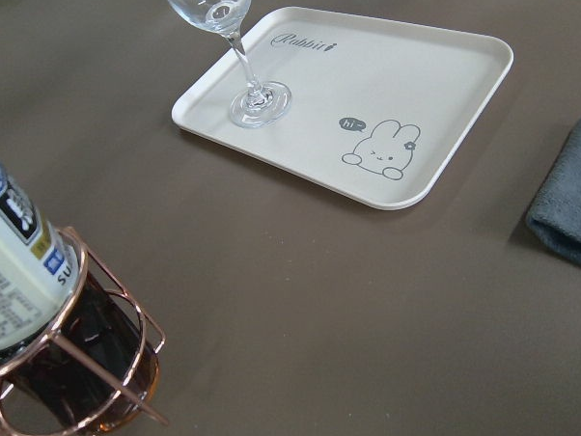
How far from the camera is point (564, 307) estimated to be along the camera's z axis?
0.28 m

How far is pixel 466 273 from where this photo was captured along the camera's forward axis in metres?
0.31

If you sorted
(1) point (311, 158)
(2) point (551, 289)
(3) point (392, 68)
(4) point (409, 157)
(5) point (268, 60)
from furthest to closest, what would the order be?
(5) point (268, 60) > (3) point (392, 68) > (1) point (311, 158) > (4) point (409, 157) > (2) point (551, 289)

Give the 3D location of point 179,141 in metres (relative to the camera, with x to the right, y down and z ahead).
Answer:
(-0.121, -0.084, 0.485)

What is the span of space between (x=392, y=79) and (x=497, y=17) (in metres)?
0.13

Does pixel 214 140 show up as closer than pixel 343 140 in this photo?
No

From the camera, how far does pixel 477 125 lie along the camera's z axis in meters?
0.38

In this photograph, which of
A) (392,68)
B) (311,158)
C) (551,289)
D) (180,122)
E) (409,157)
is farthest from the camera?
(180,122)

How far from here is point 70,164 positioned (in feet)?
1.69

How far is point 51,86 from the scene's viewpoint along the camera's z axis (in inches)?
25.14

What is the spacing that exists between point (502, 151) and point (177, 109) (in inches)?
13.26

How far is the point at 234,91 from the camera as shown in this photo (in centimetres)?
50.7

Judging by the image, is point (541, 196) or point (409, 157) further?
point (409, 157)

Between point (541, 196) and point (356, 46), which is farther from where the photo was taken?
point (356, 46)

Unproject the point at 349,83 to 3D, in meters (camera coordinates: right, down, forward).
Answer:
(0.061, -0.139, 0.459)

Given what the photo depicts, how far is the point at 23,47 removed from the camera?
29.33 inches

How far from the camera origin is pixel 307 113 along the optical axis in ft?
1.48

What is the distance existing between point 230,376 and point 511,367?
0.603 feet

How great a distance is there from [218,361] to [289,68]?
0.33 meters

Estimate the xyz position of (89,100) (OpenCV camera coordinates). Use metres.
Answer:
(-0.265, -0.155, 0.587)

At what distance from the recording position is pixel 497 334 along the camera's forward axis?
0.28m

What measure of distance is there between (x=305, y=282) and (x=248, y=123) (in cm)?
19.9

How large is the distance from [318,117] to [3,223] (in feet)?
1.04
